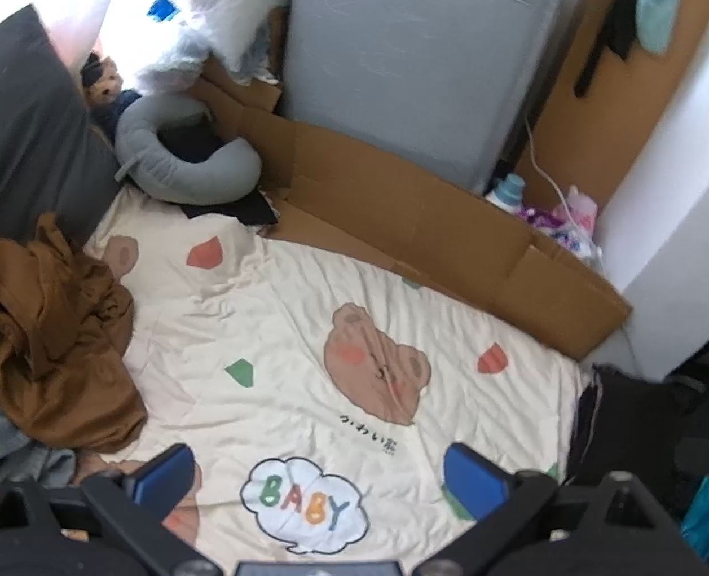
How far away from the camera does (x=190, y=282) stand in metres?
0.604

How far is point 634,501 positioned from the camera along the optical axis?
0.070 m

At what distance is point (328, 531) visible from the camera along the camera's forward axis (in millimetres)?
458

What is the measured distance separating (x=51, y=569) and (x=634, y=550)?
9.8 centimetres

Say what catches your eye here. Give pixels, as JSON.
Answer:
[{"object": "bed stand flattened cardboard", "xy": [407, 201]}, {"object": "cream blanket", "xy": [300, 302]}, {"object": "brown garment", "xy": [52, 342]}]

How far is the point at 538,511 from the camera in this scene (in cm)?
7.2

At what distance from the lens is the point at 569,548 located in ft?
0.179

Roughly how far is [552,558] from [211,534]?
1.609ft

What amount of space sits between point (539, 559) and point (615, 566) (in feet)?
0.046

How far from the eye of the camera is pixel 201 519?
0.429m

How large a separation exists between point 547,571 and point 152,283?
64.5cm

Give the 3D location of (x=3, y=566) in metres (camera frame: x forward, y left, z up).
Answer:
(0.038, 0.056, -0.043)

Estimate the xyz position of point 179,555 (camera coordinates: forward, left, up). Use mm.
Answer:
(55, 29, -44)

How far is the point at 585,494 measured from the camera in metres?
0.078

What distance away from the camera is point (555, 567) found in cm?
5.0
